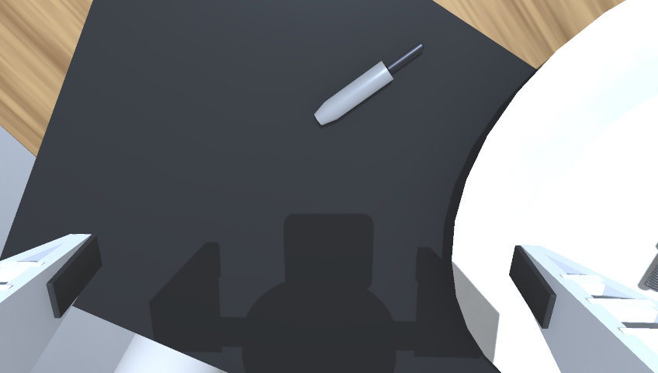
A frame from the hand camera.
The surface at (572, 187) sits 22.8 cm from the camera.
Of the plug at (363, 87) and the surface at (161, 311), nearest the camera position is the plug at (363, 87).
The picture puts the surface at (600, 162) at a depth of 22.3 cm.
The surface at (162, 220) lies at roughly 24.1 cm from the camera.
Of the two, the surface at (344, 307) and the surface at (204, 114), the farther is the surface at (344, 307).
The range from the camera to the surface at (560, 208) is 23.3 cm.
